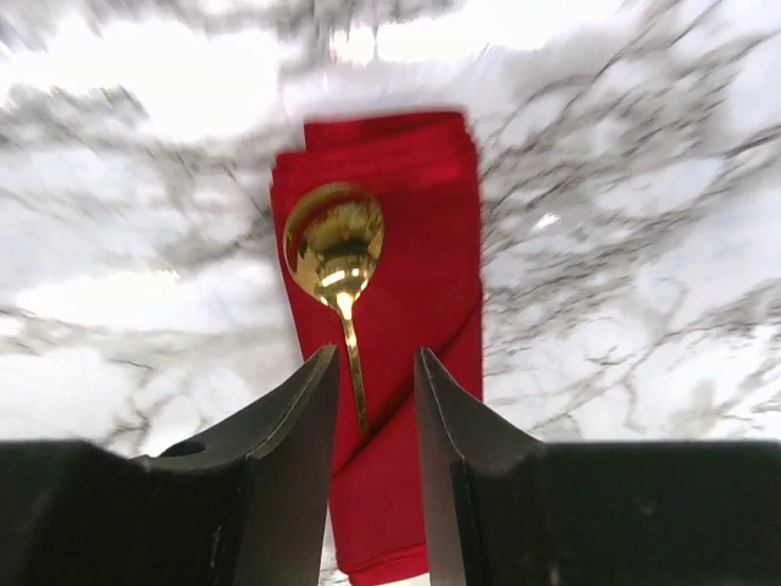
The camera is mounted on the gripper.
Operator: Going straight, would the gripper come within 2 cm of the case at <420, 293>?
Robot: No.
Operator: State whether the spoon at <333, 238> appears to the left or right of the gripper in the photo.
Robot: Left.
